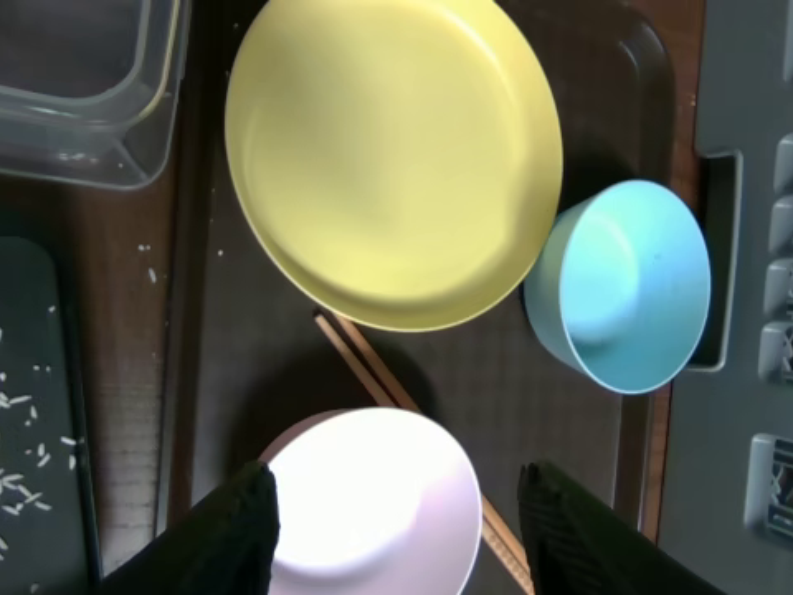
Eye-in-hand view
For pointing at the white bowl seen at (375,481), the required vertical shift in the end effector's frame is down.
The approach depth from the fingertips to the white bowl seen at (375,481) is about 0.141 m.
